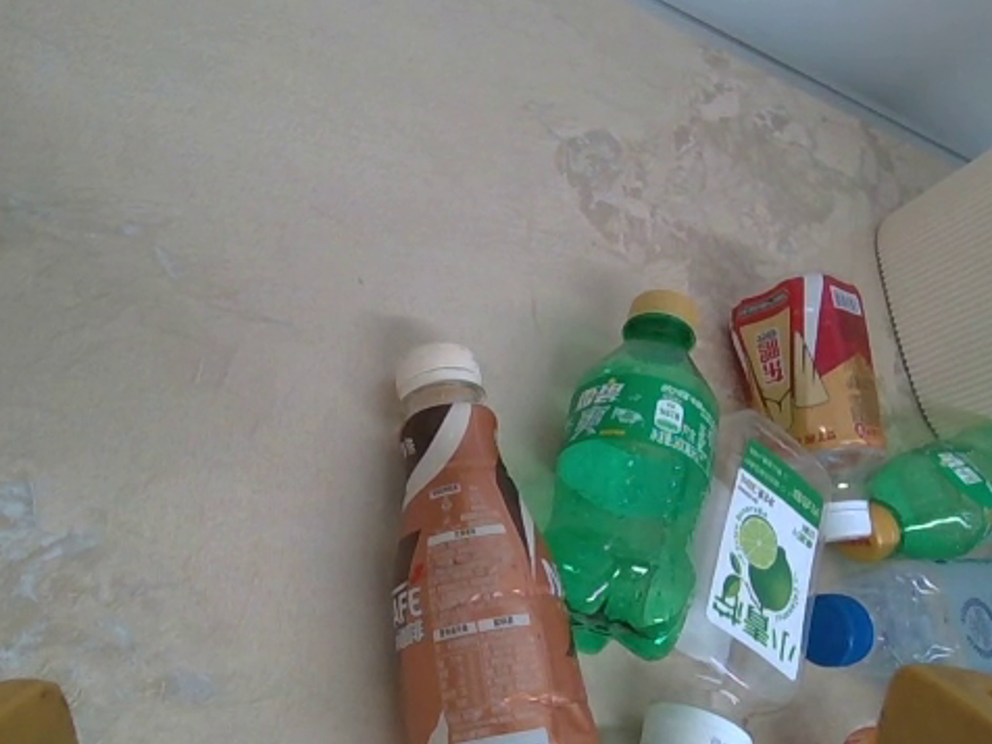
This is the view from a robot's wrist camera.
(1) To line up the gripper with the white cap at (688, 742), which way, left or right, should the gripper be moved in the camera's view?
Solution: Right.
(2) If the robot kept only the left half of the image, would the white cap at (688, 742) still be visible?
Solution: No.
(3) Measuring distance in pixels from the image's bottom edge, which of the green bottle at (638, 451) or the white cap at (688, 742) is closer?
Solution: The white cap.
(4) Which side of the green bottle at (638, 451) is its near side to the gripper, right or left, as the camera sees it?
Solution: Left.
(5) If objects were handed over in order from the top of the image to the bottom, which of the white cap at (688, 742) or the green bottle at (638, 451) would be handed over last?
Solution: The white cap.
